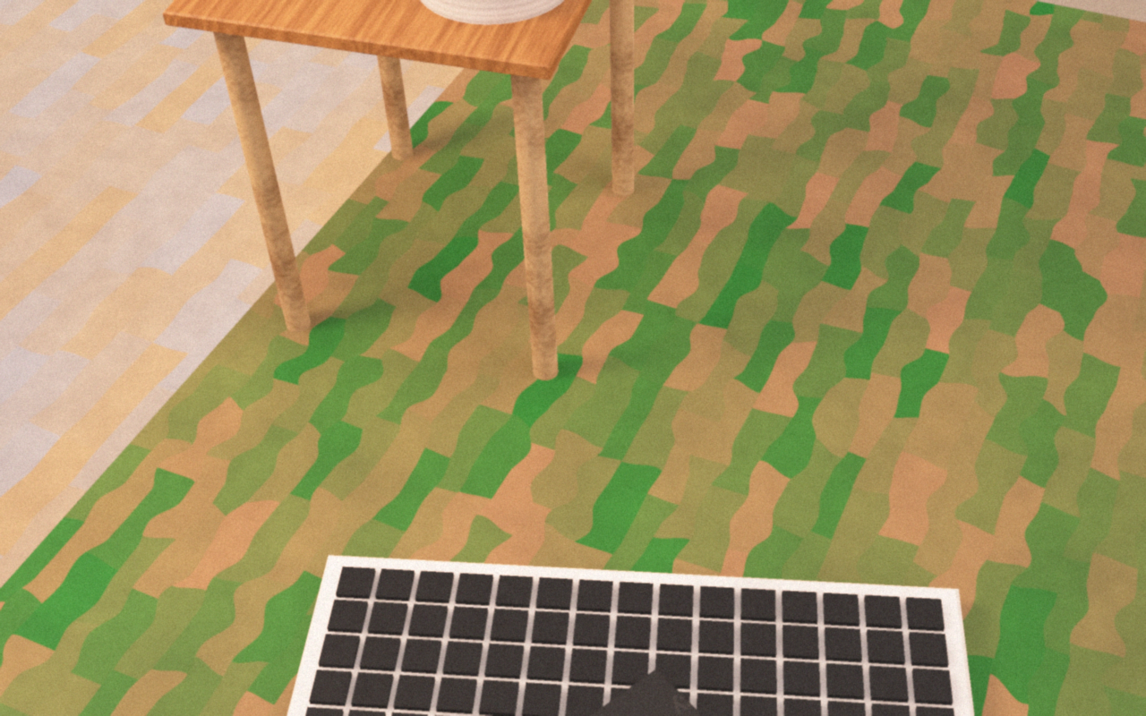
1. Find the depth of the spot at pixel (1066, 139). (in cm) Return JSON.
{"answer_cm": 91.2}
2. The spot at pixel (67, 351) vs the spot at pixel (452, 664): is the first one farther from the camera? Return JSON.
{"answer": true}
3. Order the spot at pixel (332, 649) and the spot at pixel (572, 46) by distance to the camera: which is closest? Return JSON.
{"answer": "spot at pixel (332, 649)"}
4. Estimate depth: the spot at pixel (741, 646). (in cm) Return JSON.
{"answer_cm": 63.2}
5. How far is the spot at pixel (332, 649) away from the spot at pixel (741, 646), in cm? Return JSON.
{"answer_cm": 18.6}
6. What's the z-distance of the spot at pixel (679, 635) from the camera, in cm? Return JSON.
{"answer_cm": 63.7}
